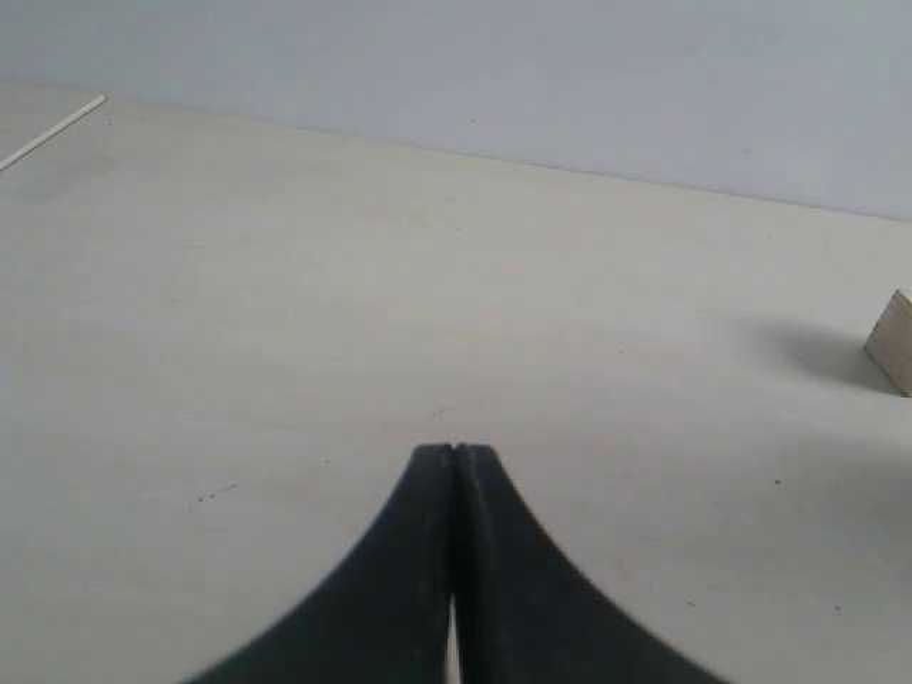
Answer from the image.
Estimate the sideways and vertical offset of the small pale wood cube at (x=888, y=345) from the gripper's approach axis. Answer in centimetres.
28.3 centimetres right, 11.3 centimetres down
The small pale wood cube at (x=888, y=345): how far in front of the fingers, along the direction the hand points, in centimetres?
32.6 centimetres
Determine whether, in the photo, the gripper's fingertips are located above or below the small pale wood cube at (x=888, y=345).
below
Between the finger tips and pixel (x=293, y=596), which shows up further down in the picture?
pixel (x=293, y=596)
